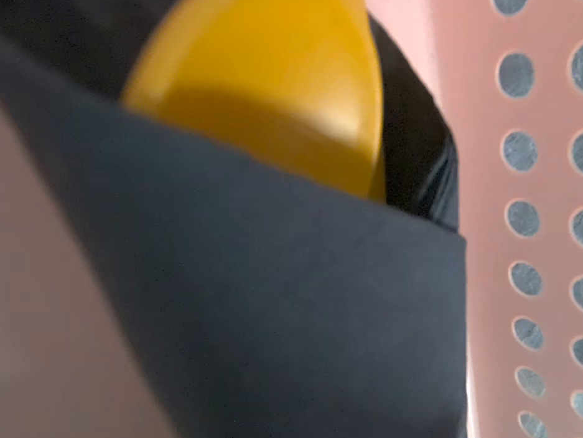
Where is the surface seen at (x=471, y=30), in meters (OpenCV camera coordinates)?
(0.037, -0.037, 0.081)

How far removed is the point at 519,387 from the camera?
106 mm

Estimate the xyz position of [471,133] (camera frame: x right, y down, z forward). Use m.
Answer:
(0.042, -0.019, 0.091)

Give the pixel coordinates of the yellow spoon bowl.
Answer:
(269, 81)

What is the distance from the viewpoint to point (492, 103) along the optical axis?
8.4 cm

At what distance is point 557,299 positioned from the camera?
0.087 metres

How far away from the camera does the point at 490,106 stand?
0.084 metres

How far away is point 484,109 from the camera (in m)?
0.086

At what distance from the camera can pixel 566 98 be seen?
0.232ft

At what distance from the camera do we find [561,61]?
0.069 m

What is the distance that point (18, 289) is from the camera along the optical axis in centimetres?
6.3
